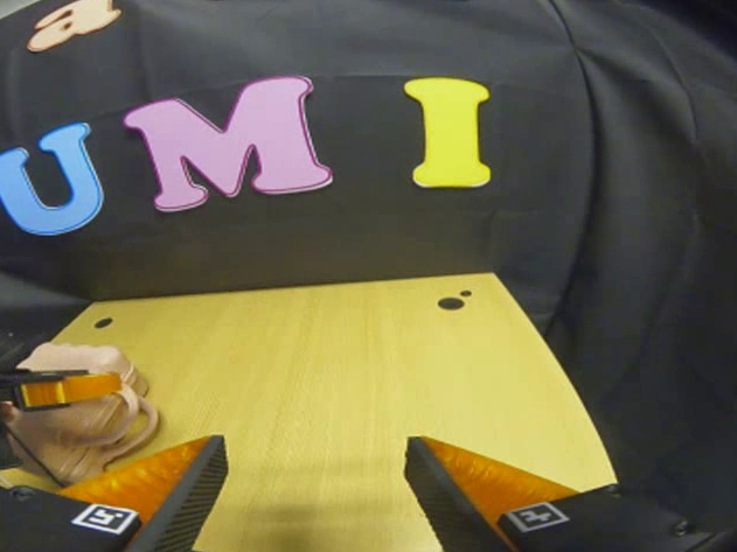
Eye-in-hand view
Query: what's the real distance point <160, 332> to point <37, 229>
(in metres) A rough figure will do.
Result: 0.49 metres.
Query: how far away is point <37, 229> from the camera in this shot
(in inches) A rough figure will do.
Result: 23 inches.
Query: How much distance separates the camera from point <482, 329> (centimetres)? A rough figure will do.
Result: 66 centimetres.
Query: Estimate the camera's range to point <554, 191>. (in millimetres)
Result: 765 millimetres.
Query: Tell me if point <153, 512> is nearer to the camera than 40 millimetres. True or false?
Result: False.
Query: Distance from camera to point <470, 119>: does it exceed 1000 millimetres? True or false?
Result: False.
